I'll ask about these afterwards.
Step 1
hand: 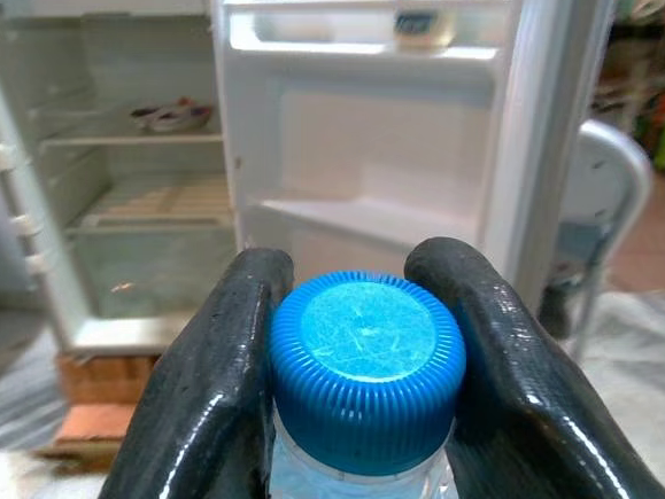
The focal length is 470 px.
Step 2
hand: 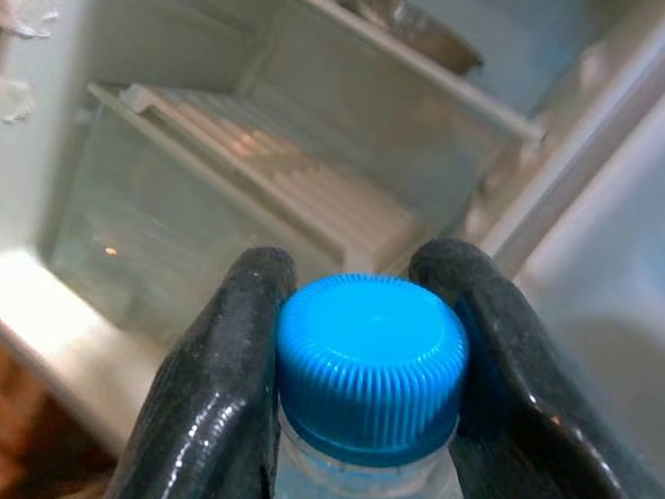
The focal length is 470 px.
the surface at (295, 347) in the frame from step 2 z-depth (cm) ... 6.8
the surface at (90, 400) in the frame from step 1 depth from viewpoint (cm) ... 100.9
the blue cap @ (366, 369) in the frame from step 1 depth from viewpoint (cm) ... 6.5
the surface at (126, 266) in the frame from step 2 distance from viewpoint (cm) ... 48.8
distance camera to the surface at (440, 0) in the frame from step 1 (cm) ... 40.8
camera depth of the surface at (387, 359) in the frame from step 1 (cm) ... 6.6
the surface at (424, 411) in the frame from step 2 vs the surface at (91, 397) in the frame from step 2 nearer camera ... surface at (424, 411) in the frame from step 2
